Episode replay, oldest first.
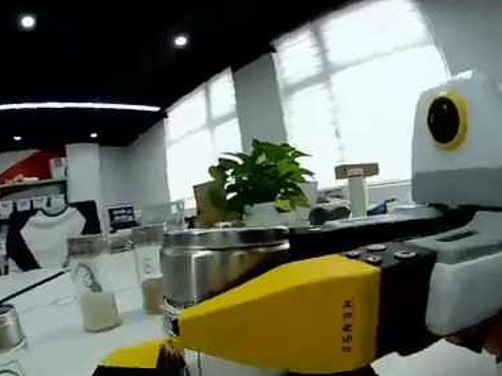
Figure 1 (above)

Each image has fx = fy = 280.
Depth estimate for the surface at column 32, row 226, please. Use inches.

I'd estimate 36.1 inches.

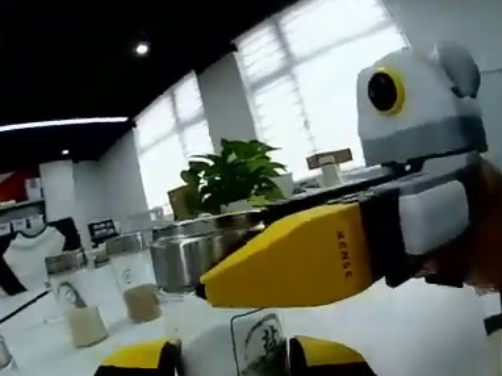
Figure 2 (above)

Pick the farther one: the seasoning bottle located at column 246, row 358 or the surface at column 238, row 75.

the surface at column 238, row 75

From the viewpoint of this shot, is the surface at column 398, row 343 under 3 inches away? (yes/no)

No

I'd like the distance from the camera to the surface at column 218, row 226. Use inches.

Close to 3.3 inches.

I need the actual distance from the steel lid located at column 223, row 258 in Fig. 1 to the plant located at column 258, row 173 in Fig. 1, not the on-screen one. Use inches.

It comes to 36.1 inches.

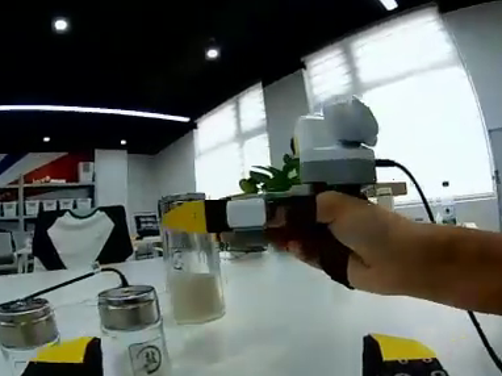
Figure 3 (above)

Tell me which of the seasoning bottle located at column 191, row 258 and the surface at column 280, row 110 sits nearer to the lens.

The seasoning bottle located at column 191, row 258 is the nearer one.

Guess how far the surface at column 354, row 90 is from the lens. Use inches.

100.0 inches or so.

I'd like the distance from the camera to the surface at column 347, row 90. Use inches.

The depth is 102.0 inches.

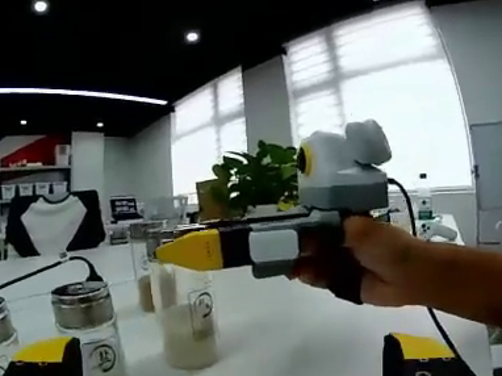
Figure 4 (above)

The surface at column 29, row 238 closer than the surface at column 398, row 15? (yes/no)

Yes

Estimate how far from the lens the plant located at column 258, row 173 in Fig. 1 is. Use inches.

Its depth is about 38.8 inches.

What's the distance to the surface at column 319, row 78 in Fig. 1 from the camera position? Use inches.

Somewhere near 102.3 inches.

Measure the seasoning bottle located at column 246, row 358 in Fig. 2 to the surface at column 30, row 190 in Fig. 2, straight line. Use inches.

About 210.9 inches apart.

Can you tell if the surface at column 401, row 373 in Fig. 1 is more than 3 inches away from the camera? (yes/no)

Yes

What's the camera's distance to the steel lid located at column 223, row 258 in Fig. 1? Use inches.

I'd estimate 2.8 inches.

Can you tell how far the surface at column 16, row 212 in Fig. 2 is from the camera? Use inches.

Looks like 138.0 inches.

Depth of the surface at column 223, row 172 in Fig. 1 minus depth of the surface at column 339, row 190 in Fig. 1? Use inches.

That's about -35.0 inches.

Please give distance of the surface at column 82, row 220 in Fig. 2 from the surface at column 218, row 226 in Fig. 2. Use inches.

Estimated: 216.0 inches.

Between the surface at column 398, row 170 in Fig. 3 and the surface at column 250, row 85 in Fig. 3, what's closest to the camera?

The surface at column 398, row 170 in Fig. 3 sits closer.

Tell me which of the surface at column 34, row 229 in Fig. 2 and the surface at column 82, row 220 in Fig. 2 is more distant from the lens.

I'd go with the surface at column 82, row 220 in Fig. 2.

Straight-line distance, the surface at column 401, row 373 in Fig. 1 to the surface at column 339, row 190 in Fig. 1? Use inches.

Just about 74.7 inches.

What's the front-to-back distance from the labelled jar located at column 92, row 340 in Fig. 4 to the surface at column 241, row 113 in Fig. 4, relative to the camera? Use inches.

Estimated 129.1 inches.

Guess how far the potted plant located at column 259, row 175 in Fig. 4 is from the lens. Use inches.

Its depth is about 38.5 inches.

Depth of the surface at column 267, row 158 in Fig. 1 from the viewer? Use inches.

40.8 inches.

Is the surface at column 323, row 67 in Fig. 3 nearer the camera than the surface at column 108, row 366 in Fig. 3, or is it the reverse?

The surface at column 108, row 366 in Fig. 3.

